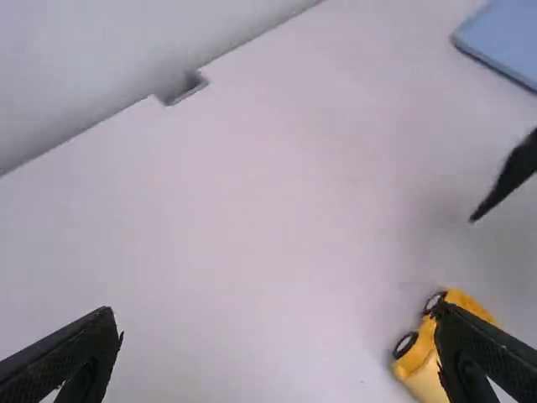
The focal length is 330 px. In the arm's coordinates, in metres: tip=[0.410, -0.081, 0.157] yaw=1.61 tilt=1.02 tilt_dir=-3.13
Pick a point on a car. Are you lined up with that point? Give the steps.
Car: at (414, 365)
Going straight down, the gripper lands at: (265, 378)
Offset right in the picture: about 0.115 m
Offset up in the picture: about 0.006 m
Picture right, in the arm's axes = (cos(yaw), sin(yaw)) = (cos(1.61), sin(1.61)) = (-0.039, 0.999)
Picture up, in the arm's axes = (-sin(yaw), cos(yaw)) = (-0.999, -0.039)
Move = offset right * picture right + offset up * picture up = 0.115 * (-0.039, 0.999) + 0.006 * (-0.999, -0.039) = (-0.010, 0.115) m
Target = tip + move = (0.410, -0.081) + (-0.010, 0.115) = (0.400, 0.034) m
Distance to move = sqrt((-0.010)^2 + 0.115^2) = 0.115 m
Lined up (within 0.02 m)? 0.115 >= 0.02, so no
